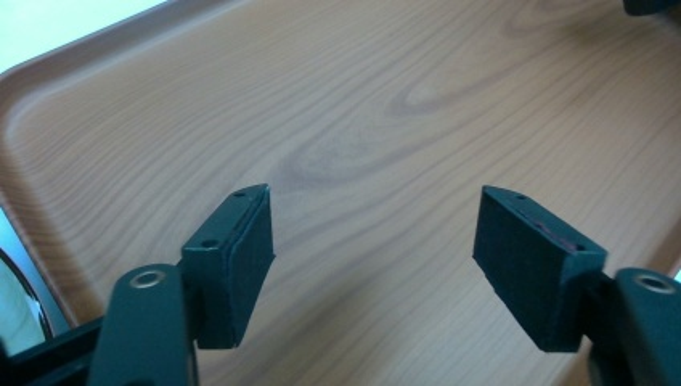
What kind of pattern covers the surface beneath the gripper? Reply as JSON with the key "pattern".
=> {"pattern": "wood grain"}
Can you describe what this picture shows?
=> A robot gripper's two dark, open fingers are held over a brown wood-grain tray with a raised rim and nothing between the fingers.
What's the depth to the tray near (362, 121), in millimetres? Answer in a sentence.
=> The picture puts the tray near (362, 121) at a depth of 182 mm.
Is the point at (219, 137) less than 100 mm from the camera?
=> No.
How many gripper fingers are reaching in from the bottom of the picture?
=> There are two gripper fingers.
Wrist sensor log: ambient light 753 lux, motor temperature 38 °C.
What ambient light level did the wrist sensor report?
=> The ambient light level was 753 lux.
